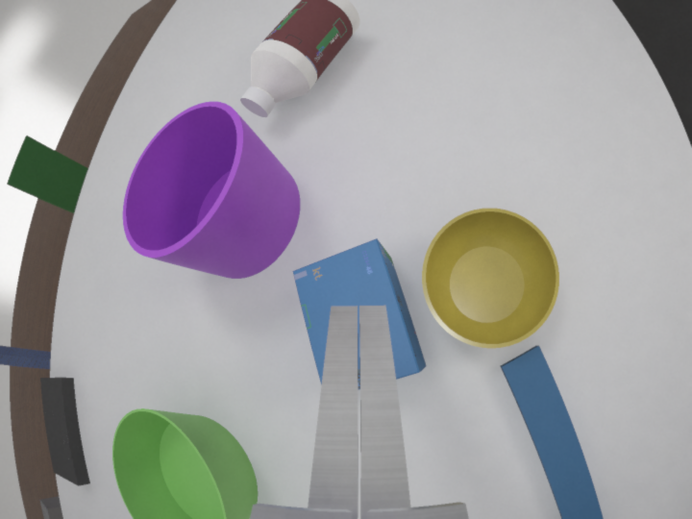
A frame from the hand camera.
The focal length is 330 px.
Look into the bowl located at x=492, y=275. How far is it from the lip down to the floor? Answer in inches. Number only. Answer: 1.1
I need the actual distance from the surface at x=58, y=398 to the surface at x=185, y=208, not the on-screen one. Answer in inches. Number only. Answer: 13.6
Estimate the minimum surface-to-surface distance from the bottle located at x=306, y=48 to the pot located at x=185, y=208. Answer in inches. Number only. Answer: 1.3
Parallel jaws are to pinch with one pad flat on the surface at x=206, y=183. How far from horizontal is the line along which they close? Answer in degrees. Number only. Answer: 3
